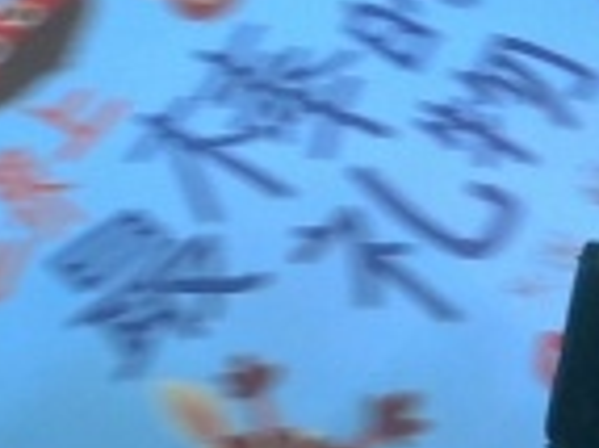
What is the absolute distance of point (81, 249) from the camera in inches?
6.70

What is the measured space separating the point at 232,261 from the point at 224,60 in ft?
0.167

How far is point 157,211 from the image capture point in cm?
17.6

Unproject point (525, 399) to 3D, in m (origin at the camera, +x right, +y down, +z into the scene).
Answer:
(0.037, 0.030, 0.161)

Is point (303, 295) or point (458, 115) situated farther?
point (458, 115)

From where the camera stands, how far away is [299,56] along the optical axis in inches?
7.94

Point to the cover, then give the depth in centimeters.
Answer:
[320, 177], 18.4 centimeters

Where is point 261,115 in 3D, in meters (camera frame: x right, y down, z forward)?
(-0.008, -0.022, 0.191)

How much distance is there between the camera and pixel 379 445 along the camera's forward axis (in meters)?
0.154

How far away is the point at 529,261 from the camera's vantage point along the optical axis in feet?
0.578

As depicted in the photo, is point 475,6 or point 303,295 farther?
point 475,6

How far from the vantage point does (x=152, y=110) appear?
191 millimetres

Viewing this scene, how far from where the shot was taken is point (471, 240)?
178 millimetres

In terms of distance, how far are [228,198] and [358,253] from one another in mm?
27

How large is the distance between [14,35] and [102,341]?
8.1cm

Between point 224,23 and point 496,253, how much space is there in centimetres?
7.8

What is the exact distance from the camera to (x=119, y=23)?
0.204 meters

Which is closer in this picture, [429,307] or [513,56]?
[429,307]
